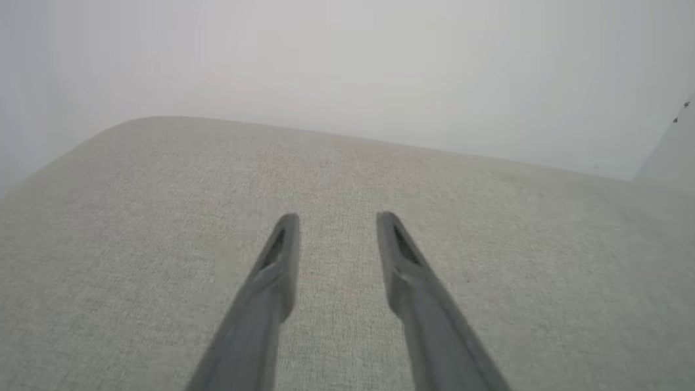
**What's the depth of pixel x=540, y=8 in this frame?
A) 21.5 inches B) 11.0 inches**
A

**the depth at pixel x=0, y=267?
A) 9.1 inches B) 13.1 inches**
A

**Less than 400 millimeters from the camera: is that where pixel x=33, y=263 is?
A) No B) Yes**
B

